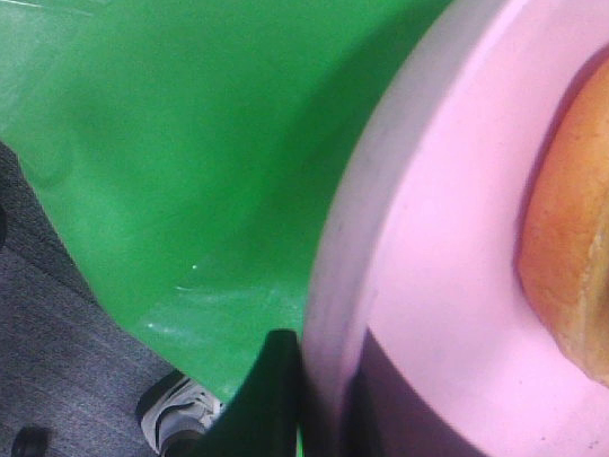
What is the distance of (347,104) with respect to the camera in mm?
204

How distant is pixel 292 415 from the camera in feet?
0.279

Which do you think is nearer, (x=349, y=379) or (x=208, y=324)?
(x=349, y=379)

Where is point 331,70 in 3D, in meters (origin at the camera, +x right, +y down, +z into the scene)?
(0.009, -0.055, 0.197)

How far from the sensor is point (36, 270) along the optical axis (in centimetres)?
87.1

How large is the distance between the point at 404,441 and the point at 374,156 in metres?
0.043

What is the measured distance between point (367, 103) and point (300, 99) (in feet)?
0.084

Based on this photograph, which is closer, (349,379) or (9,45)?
(349,379)

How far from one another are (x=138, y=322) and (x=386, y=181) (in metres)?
0.154

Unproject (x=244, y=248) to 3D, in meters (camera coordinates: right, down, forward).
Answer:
(-0.023, 0.008, 0.213)

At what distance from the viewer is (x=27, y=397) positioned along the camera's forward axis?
0.941 m

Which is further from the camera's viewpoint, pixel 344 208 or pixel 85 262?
pixel 85 262

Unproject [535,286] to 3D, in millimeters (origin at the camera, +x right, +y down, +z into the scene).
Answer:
(63, 16, 156)

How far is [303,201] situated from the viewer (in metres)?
0.213

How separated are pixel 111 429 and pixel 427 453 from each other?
1064 millimetres

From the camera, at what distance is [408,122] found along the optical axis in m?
0.086

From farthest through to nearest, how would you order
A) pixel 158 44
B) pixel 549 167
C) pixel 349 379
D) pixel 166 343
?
pixel 166 343, pixel 158 44, pixel 549 167, pixel 349 379

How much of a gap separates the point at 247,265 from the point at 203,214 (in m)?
0.027

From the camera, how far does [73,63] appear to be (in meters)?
0.175

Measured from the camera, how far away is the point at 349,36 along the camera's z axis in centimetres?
19.4

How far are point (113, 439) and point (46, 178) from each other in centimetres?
96.5

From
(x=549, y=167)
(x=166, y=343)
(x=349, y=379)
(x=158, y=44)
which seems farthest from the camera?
(x=166, y=343)

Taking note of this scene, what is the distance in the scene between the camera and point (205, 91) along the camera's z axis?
19.0 centimetres
